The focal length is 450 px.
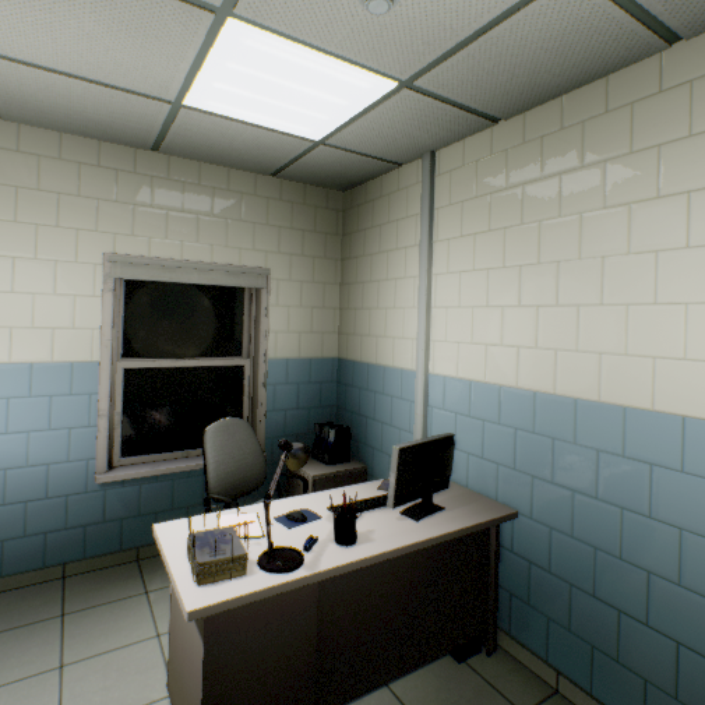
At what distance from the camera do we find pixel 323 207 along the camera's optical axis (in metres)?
4.36

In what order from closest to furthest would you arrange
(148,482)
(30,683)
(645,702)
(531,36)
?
(531,36) → (645,702) → (30,683) → (148,482)

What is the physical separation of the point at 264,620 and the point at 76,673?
143 centimetres

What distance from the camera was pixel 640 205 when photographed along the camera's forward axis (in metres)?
2.12

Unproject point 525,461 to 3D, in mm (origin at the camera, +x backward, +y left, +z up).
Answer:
(-2727, -1032, -635)

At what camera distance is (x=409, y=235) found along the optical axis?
11.8ft

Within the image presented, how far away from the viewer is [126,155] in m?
3.41

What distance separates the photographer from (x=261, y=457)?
353 cm

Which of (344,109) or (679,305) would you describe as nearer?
(679,305)

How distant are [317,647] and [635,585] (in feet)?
5.03

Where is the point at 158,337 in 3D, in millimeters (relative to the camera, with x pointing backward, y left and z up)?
(-3834, 1666, 149)

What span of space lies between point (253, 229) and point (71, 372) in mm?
1858

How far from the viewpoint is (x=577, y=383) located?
2.43 meters

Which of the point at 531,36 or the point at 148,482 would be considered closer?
the point at 531,36

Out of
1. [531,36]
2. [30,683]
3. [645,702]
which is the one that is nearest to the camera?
[531,36]

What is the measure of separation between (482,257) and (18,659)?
365 cm

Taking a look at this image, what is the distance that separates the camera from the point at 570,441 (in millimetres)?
2480

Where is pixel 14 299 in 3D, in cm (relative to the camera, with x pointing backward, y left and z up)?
(-314, 240, 39)

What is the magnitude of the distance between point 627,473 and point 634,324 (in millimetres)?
729

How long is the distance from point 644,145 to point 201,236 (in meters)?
3.19

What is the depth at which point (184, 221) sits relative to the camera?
3690 mm

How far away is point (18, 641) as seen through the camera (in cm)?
282
